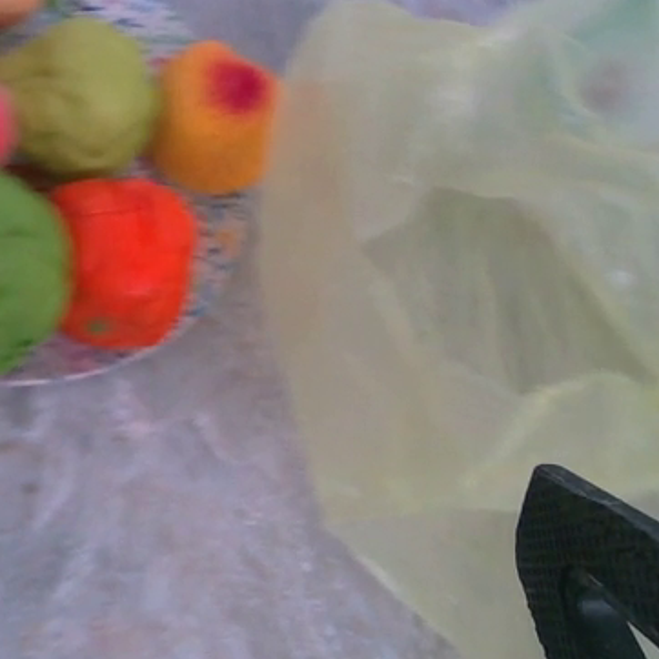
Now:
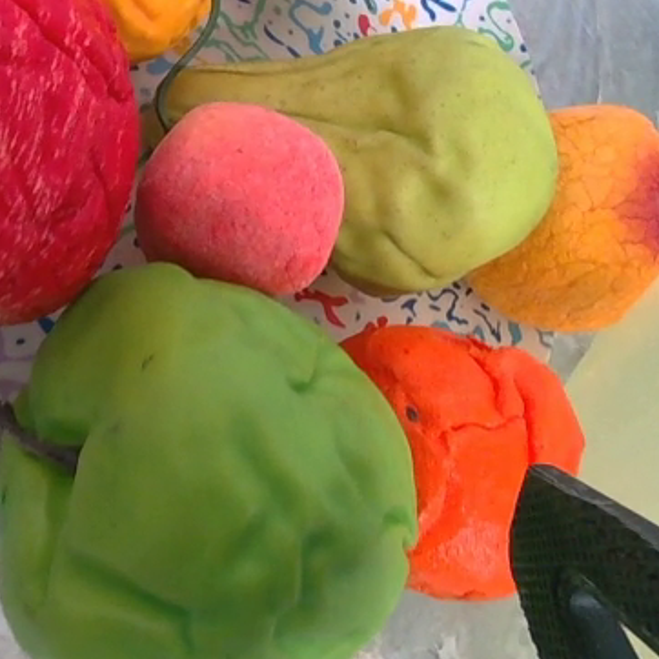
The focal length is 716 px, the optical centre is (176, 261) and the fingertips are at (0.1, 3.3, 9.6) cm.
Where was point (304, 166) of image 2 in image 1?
out of view
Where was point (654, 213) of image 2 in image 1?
[225, 99]
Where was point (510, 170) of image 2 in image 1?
[105, 80]
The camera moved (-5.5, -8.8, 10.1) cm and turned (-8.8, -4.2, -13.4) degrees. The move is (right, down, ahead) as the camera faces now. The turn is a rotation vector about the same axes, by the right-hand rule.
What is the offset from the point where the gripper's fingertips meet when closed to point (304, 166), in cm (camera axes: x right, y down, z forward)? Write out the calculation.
Same point in image 1: out of view, so can't triangulate
Estimated depth ≈ 13.0 cm
Right of the camera = (x − centre x) × depth / focal length = (304 − 176) × 13.0 / 716 = 2.3 cm
Down from the camera = (y − centre y) × depth / focal length = (166 − 261) × 13.0 / 716 = -1.7 cm
Offset = (right, down, depth) − fingertips = (2.3, -1.7, 13.0) − (0.1, 3.3, 9.6) = (2.2, -5.0, 3.4) cm
Between the fingers? no
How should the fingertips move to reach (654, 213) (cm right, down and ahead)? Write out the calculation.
Same point in image 1: (225, 99)
Lens distortion: small
With the camera's turn undone = (225, 99) rotated by (8.8, 4.2, 13.4) degrees = (333, 0)
Disparity in x = 333 − 654 = -321 px
Pixels from centre = 333 − 176 = 157 px
Depth = (focal length × move right − pixels from centre × move ahead) / disparity = (716 × (-5.5) − 157 × 10.1) / (-321) = (-3938 − 1585.7) / (-321) = -5523.7 / (-321) = 17.2 cm
Right of the camera = (x − centre x) × depth / focal length = (654 − 176) × 17.2 / 716 = 11.5 cm
Down from the camera = (y − centre y) × depth / focal length = (213 − 261) × 17.2 / 716 = -1.2 cm
Offset = (right, down, depth) − fingertips = (11.5, -1.2, 17.2) − (0.1, 3.3, 9.6) = (11.4, -4.5, 7.6) cm
Between the fingers? no
